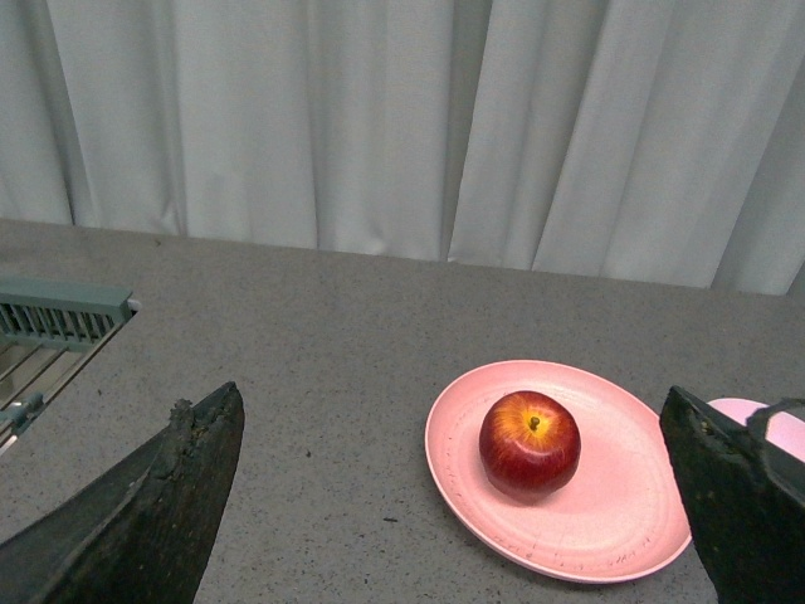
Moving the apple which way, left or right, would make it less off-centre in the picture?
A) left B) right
A
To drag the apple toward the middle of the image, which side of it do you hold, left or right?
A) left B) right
A
